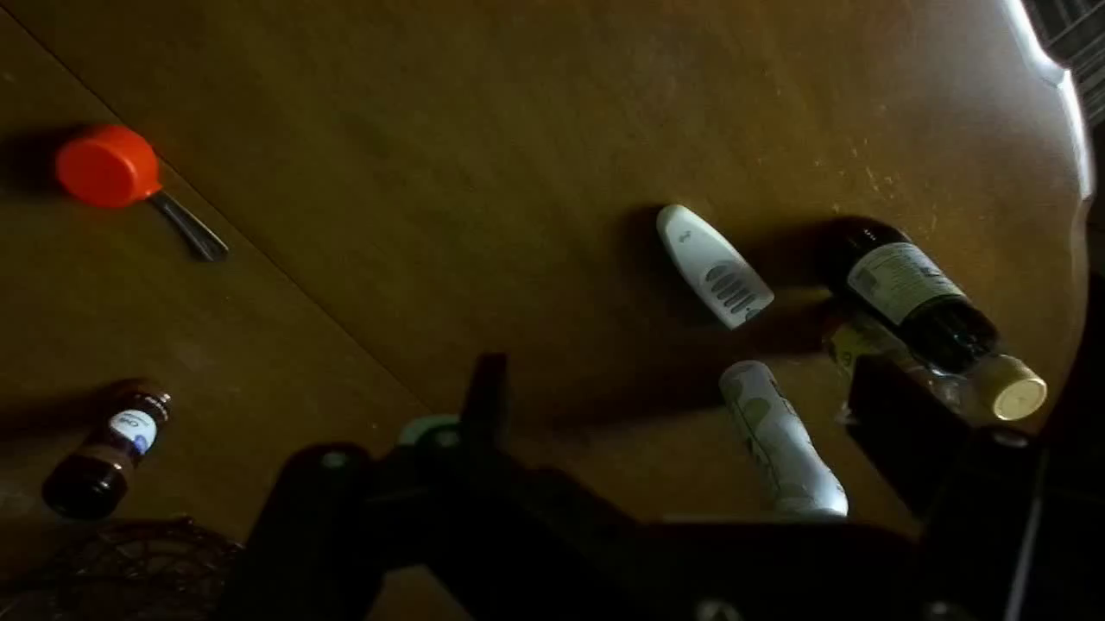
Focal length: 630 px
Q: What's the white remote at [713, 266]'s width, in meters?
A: 0.048 m
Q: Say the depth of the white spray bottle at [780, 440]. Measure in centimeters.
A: 52.5 cm
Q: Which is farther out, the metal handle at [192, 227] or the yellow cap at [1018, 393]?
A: the metal handle
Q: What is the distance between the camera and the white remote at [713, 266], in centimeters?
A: 53.5 cm
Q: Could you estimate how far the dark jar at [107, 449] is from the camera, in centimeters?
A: 48.1 cm
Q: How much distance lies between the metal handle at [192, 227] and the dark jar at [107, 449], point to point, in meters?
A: 0.180 m
